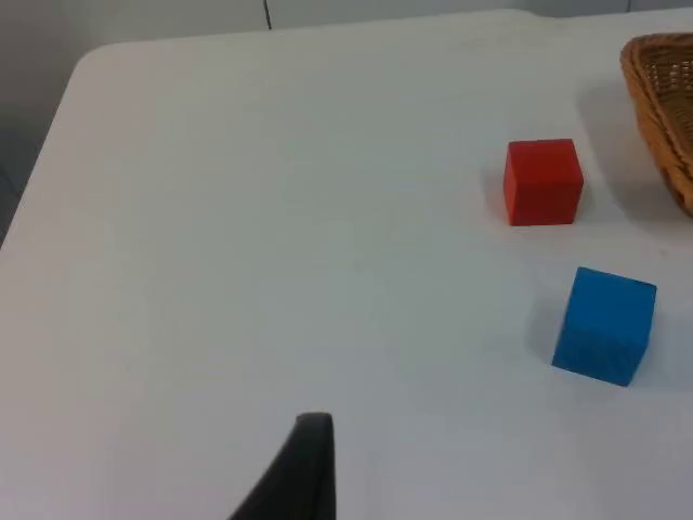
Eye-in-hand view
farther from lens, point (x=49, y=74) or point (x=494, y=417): point (x=49, y=74)
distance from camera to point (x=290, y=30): 75.7 cm
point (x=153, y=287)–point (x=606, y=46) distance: 51.5 cm
